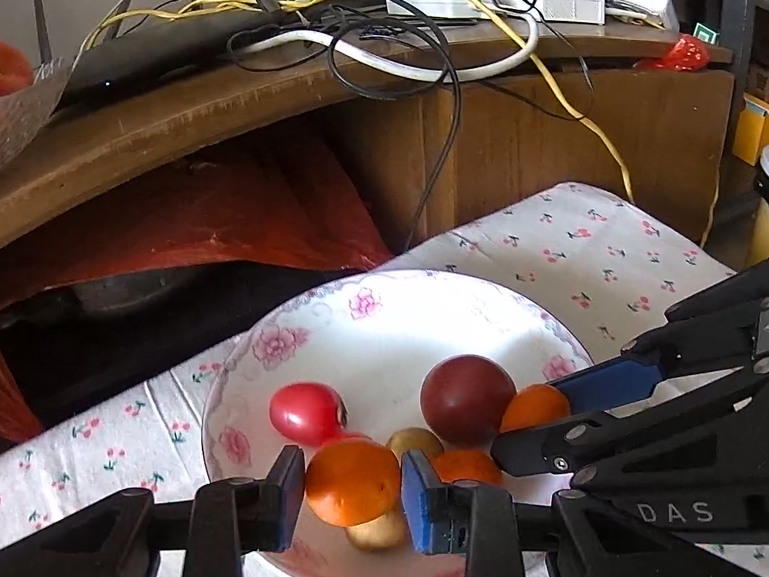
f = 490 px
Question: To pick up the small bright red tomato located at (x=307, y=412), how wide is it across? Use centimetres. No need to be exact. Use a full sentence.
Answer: The real-world width of the small bright red tomato located at (x=307, y=412) is close to 3 centimetres.

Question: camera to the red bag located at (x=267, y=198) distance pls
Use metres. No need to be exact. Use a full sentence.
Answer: The z-distance from the camera to the red bag located at (x=267, y=198) is 0.36 metres.

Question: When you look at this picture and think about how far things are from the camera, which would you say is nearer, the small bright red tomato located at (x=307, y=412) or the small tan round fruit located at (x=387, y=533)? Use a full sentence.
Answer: The small bright red tomato located at (x=307, y=412) and the small tan round fruit located at (x=387, y=533) differ in depth, and the closer of them is the small tan round fruit.

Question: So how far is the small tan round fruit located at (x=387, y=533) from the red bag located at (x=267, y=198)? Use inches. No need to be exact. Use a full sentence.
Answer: The small tan round fruit located at (x=387, y=533) and the red bag located at (x=267, y=198) sit about 11 inches from each other.

